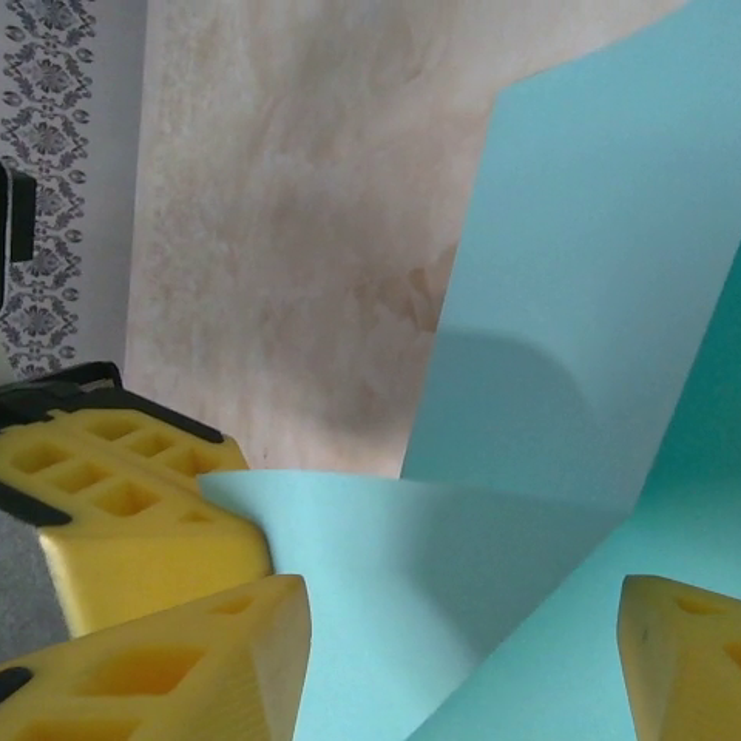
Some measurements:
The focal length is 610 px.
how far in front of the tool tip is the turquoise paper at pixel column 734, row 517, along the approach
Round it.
2 cm

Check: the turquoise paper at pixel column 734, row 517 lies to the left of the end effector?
no

